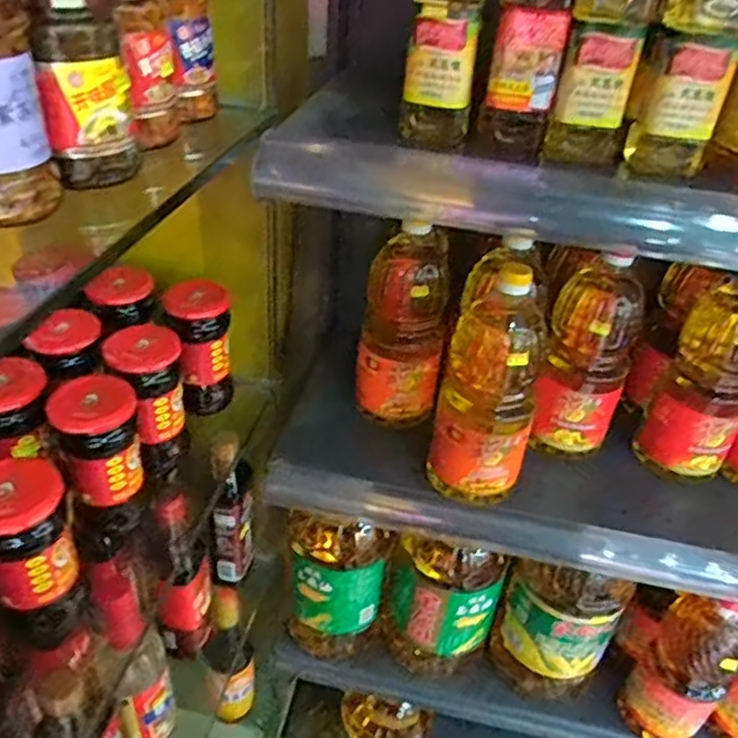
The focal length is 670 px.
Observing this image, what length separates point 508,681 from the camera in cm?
99.1

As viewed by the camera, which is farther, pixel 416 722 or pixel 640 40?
pixel 416 722

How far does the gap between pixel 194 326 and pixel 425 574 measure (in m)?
0.438

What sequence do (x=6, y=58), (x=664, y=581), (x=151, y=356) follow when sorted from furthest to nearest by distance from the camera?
(x=664, y=581) > (x=151, y=356) > (x=6, y=58)

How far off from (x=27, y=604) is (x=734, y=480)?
30.53 inches

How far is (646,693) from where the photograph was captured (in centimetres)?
88.7

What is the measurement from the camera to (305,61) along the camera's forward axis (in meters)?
0.958

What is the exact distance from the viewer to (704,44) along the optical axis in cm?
51.4

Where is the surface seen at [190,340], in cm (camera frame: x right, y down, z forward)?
(-17.9, -2.8, 67.2)

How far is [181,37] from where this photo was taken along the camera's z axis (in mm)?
506

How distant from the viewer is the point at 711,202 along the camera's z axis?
0.508 meters

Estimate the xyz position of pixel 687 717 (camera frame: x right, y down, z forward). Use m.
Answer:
(0.413, 0.451, 0.868)

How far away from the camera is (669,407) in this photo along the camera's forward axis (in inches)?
30.00

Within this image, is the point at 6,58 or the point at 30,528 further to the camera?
the point at 30,528

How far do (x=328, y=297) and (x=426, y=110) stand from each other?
1.468 ft

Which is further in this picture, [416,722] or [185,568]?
[416,722]

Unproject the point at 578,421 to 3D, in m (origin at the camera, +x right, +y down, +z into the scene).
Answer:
(0.248, 0.062, 0.794)

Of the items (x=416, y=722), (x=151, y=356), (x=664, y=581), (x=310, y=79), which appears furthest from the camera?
(x=416, y=722)

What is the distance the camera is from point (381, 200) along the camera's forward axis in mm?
637

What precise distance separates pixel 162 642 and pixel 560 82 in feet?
2.438

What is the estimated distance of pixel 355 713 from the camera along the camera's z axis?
1.093 metres

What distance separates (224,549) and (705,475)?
602 mm

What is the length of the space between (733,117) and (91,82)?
0.493 metres
